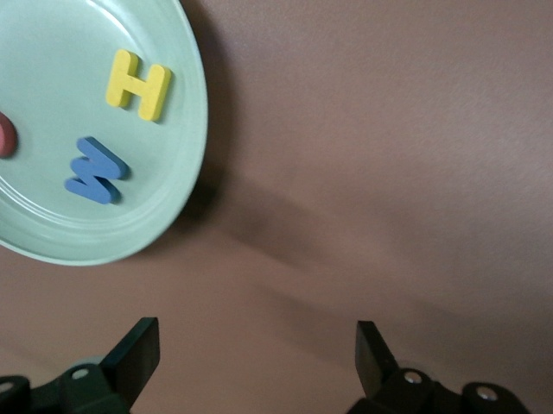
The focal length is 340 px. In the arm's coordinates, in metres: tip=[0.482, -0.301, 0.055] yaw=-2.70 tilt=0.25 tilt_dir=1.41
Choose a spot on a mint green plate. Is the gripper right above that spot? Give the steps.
Mint green plate: pixel (60, 45)
Where the gripper would land: (277, 277)
Gap right in the picture ~ -0.123 m
Gap up in the picture ~ 0.145 m
Picture right, in the arm's axes = (cos(yaw), sin(yaw)) = (cos(-2.70), sin(-2.70)) = (-0.904, -0.427)
Picture up, in the arm's axes = (-sin(yaw), cos(yaw)) = (0.427, -0.904)
Move = gap right * picture right + gap up * picture up = -0.123 * (-0.904, -0.427) + 0.145 * (0.427, -0.904) = (0.173, -0.079) m
New position = tip + move = (0.482, -0.301) + (0.173, -0.079) = (0.655, -0.380) m
Distance to move = sqrt(0.173**2 + (-0.079)**2) = 0.190 m
Lined up (within 0.02 m)? 0.190 >= 0.02, so no
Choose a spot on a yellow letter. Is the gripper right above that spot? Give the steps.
Yellow letter: pixel (125, 84)
Where the gripper would land: (277, 277)
Gap right in the picture ~ -0.081 m
Gap up in the picture ~ 0.122 m
Picture right, in the arm's axes = (cos(yaw), sin(yaw)) = (cos(-2.70), sin(-2.70)) = (-0.904, -0.427)
Picture up, in the arm's axes = (-sin(yaw), cos(yaw)) = (0.427, -0.904)
Move = gap right * picture right + gap up * picture up = -0.081 * (-0.904, -0.427) + 0.122 * (0.427, -0.904) = (0.125, -0.076) m
New position = tip + move = (0.482, -0.301) + (0.125, -0.076) = (0.607, -0.377) m
Distance to move = sqrt(0.125**2 + (-0.076)**2) = 0.146 m
Lined up (within 0.02 m)? 0.146 >= 0.02, so no
